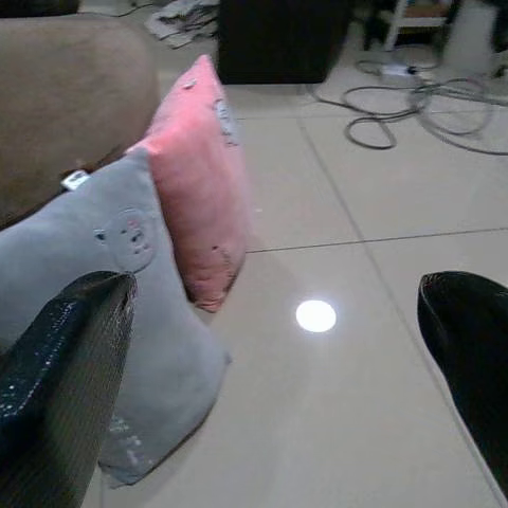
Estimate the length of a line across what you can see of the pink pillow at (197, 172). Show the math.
Actual span ≈ 34.0 cm
Endpoints: (170, 92), (234, 278)
Span in pixels = √((234 − 170)² + (278 − 92)²) = 197 px
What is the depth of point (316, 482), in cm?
61.3
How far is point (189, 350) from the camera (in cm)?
57.6
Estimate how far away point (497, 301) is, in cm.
7.7
